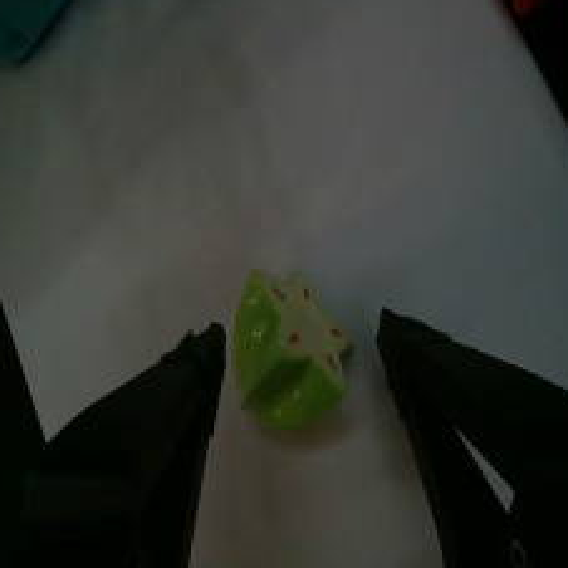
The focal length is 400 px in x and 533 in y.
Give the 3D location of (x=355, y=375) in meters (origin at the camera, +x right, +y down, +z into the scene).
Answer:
(0.031, 0.030, 0.169)

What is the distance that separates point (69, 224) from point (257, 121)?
0.363 ft

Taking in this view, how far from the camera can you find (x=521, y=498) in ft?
0.237

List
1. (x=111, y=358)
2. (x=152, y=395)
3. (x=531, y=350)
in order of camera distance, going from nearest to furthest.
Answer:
1. (x=152, y=395)
2. (x=531, y=350)
3. (x=111, y=358)

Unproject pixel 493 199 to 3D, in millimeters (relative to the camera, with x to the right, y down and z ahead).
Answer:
(86, -26, 161)

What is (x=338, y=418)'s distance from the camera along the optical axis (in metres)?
0.170

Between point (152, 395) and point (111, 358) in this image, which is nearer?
point (152, 395)

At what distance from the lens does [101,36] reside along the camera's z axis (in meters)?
0.215

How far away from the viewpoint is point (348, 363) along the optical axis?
17.0 centimetres

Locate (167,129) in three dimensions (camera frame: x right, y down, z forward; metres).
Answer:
(-0.059, -0.059, 0.200)

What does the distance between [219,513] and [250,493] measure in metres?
0.016

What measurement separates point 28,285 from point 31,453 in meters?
0.068

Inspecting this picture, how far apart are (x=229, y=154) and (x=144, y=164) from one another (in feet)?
0.153

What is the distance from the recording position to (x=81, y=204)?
210 mm

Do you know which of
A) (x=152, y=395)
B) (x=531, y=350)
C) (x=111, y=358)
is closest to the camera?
(x=152, y=395)

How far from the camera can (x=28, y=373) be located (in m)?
0.210

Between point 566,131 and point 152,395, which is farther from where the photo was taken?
point 566,131

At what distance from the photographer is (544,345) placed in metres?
0.153

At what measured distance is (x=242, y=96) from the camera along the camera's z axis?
0.192 meters

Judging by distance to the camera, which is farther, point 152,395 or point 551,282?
point 551,282

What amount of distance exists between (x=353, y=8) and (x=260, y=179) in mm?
73

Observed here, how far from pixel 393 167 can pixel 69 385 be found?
0.590 ft

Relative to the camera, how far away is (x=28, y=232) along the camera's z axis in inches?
8.53
